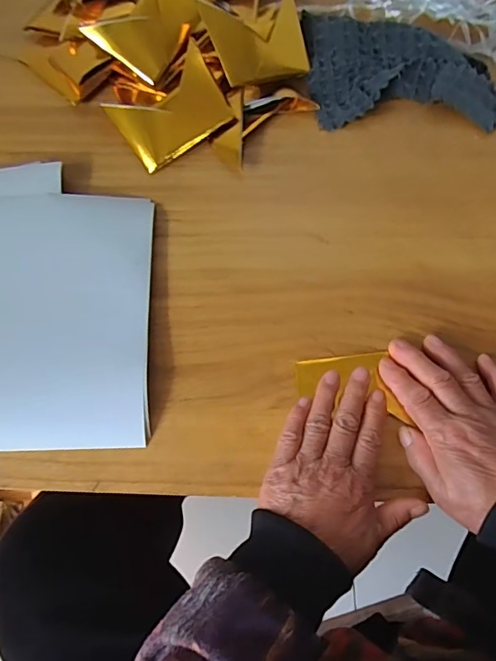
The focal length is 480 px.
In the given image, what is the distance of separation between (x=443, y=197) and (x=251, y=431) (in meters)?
0.26

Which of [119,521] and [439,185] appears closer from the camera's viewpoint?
[439,185]

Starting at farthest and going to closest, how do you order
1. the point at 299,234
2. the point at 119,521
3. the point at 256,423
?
the point at 119,521, the point at 299,234, the point at 256,423

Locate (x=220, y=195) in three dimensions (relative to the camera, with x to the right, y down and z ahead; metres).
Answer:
(-0.024, -0.120, 0.441)

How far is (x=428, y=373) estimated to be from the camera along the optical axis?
13.80 inches

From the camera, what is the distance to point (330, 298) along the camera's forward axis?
40.0 cm

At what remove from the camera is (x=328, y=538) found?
0.30 meters

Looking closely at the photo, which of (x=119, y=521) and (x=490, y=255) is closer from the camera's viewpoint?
(x=490, y=255)

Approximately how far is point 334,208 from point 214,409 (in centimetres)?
20.5

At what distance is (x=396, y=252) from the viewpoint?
16.04 inches

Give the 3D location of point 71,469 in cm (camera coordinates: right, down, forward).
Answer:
(-13.4, 10.6, 36.6)

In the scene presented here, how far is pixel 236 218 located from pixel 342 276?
0.11 m

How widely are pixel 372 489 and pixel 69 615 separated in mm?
326

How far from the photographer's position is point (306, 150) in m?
0.45

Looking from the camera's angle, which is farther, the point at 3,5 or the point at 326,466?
the point at 3,5

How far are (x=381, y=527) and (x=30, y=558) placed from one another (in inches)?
12.90

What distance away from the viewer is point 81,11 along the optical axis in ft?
1.54

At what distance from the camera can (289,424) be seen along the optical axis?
1.154ft

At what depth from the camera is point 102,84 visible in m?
0.48

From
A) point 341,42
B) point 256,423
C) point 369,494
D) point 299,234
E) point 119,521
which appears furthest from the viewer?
point 119,521

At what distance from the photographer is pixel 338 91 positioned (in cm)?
46.0

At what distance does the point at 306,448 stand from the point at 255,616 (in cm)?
11.7

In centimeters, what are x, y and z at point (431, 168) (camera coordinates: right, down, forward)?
(16.3, -14.4, 43.0)
